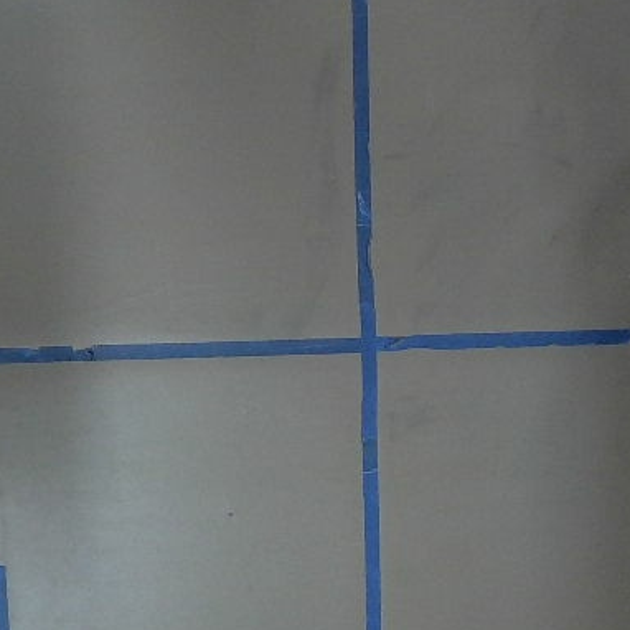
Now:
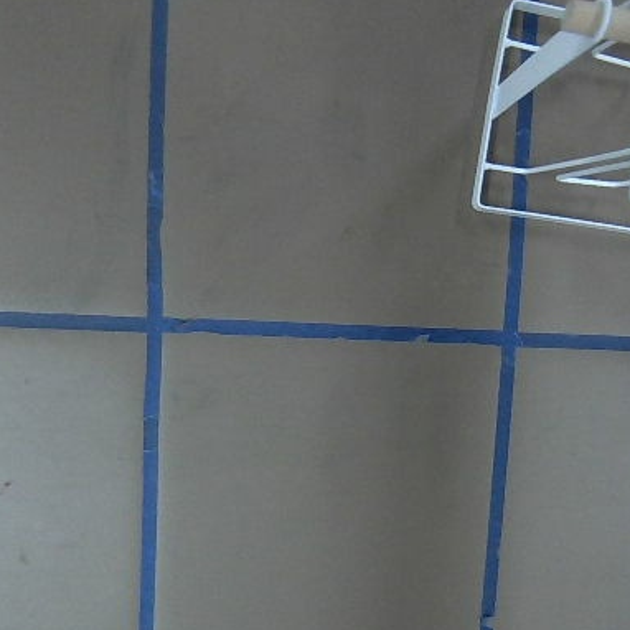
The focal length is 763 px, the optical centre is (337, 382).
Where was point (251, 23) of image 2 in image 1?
[451, 39]
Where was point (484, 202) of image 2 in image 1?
out of view
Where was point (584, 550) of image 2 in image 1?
out of view
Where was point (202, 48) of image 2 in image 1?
[403, 67]
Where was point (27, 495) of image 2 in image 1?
[249, 524]
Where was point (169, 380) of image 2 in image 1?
[385, 399]
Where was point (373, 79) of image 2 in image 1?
[573, 85]
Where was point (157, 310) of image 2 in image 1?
[370, 330]
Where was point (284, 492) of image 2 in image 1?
[504, 505]
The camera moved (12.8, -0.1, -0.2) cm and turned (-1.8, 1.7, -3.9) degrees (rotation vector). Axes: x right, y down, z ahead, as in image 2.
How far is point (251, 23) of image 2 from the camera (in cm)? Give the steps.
Same point in image 1: (451, 39)
Lens distortion: small
With the camera's turn undone = (451, 39) rotated by (1.8, -1.7, 3.9) degrees = (454, 19)
Shift in x = 454 - 251 = 203 px
Pixels from centre = 454 - 337 = 117 px
Depth = (focal length * move right - pixels from centre * move ahead) / shift = (763 * 12.8 - 117 * (-0.2)) / 203 = (9766.4 - (-23.4)) / 203 = 9789.8 / 203 = 48.2 cm
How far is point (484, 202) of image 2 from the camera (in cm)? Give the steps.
Same point in image 1: out of view, so can't triangulate
Estimated depth ~ 50.7 cm
